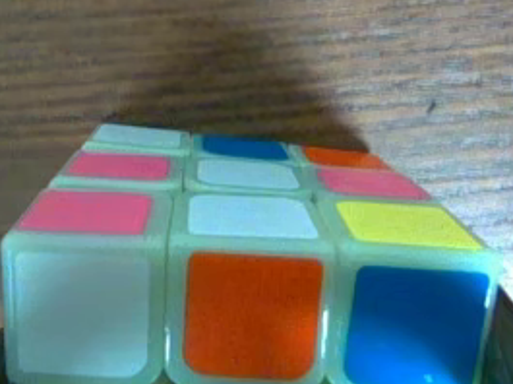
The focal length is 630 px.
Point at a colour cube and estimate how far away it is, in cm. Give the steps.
Location: (242, 270)
Opposite edges: (2, 295), (494, 295)
Size in the image = 494 - 2 = 492 px
Real size: about 5.9 cm
Depth = focal length * real size / size in the image = 630 * 5.9 / 492 = 7.6 cm
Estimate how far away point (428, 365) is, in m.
0.077
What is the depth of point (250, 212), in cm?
8.5
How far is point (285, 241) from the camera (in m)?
0.076
